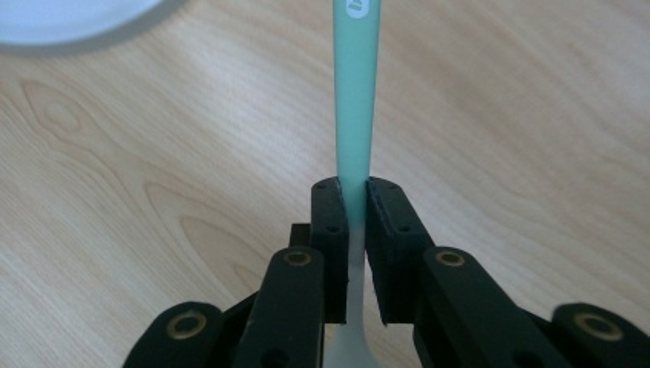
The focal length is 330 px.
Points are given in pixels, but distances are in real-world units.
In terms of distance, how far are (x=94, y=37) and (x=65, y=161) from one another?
0.073m

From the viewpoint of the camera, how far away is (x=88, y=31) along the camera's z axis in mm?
189

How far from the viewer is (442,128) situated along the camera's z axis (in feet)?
0.624

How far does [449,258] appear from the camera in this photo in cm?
7.2

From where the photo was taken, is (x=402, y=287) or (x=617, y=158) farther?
(x=617, y=158)

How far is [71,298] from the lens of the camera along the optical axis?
17.3cm

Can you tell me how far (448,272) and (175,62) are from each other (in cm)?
19.4

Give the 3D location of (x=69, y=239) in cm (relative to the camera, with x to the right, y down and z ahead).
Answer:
(-13.7, 3.0, 17.8)

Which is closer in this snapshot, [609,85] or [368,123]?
[368,123]

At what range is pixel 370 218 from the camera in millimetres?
96

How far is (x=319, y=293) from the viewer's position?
0.198 ft

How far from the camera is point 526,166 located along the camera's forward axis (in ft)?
0.612

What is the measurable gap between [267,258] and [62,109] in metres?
0.147

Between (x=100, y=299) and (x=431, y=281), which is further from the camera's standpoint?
(x=100, y=299)

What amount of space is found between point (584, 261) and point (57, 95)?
12.18 inches

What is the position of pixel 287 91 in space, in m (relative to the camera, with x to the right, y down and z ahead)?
(-0.021, -0.054, 0.193)

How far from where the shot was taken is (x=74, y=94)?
192 mm

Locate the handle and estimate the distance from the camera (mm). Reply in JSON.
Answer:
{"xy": [353, 98], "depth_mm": 87}
